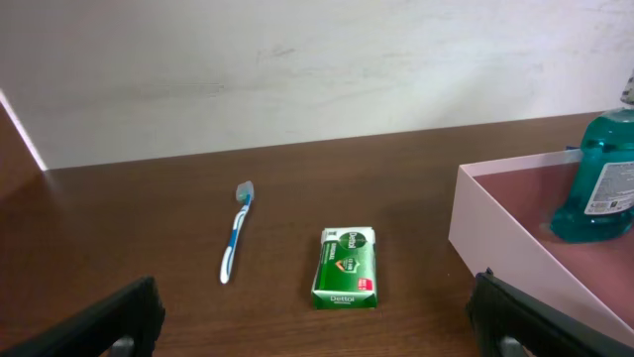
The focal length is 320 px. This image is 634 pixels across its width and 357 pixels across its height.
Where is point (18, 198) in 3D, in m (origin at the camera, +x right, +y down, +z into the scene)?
(-0.513, 0.033, 0.545)

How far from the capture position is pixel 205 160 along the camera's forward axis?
60.1 cm

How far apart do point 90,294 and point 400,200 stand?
37.2 centimetres

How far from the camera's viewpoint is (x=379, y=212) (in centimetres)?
40.8

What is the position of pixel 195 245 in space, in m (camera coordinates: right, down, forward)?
(-0.148, 0.079, 0.388)

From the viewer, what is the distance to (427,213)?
39.6cm

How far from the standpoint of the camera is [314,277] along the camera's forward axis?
0.326 m

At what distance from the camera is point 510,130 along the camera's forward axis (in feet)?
1.901

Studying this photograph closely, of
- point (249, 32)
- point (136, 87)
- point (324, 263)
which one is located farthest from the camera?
point (136, 87)

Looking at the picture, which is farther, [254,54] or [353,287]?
[254,54]

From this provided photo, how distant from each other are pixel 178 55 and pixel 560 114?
0.709 metres

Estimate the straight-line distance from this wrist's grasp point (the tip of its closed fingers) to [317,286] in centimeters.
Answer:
19.8

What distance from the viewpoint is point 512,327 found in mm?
75

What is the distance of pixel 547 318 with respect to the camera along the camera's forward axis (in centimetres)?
6.6

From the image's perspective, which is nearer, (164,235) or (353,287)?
(353,287)

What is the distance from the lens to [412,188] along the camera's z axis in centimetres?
44.6

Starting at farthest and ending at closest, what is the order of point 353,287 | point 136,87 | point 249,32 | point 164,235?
point 136,87 > point 249,32 > point 164,235 > point 353,287

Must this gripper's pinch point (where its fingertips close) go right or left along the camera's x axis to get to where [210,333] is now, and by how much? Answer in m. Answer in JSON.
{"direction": "left", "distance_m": 0.093}

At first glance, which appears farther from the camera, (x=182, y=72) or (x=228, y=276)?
(x=182, y=72)

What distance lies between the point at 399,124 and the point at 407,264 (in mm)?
351

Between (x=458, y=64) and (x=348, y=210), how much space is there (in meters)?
0.348

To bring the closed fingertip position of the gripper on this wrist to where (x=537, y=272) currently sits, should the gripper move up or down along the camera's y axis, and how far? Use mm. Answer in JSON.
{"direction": "down", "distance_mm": 28}

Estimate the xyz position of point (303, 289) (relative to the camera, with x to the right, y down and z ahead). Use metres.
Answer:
(-0.014, 0.106, 0.313)

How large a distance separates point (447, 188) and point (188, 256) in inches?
13.43

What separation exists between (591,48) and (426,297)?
568 millimetres

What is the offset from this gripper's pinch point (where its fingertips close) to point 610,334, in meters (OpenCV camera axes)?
(0.152, 0.046, 0.070)

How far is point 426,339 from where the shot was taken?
0.255 metres
